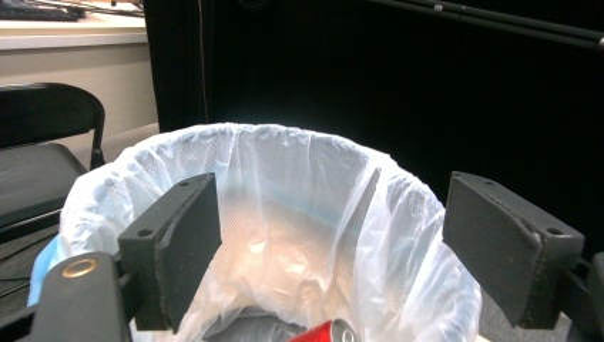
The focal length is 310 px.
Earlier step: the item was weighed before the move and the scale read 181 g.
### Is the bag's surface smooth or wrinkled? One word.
Wrinkled

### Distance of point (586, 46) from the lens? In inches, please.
Approximately 34 inches

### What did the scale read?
The scale read 181 g.

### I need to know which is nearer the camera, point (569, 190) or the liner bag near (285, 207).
The liner bag near (285, 207)

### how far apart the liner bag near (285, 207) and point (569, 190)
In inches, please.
Approximately 47 inches

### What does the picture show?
A gripper's two dark jaws are over a bin lined with a translucent white bag, with a red can inside and a black folding chair to the left.

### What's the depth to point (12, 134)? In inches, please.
Approximately 27 inches

